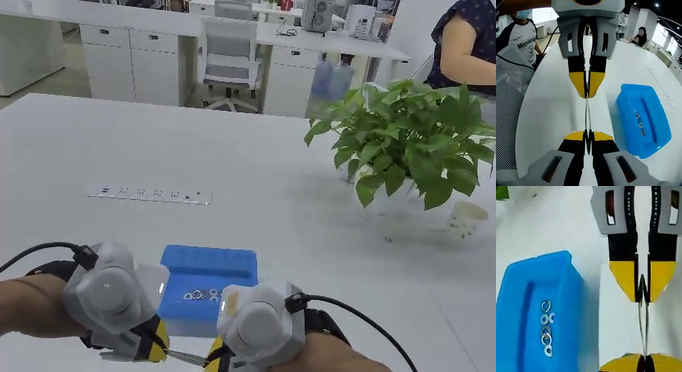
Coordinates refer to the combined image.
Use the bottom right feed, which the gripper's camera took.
Operator: The point at (513, 287) — depth? (in millimeters)
Robot: 252
Operator: The blue container located at (513, 326) — depth? (in millimeters)
Robot: 236
Operator: The point at (535, 200) — depth? (in millimeters)
Robot: 466
Operator: The point at (604, 205) — depth? (in millimeters)
Robot: 120
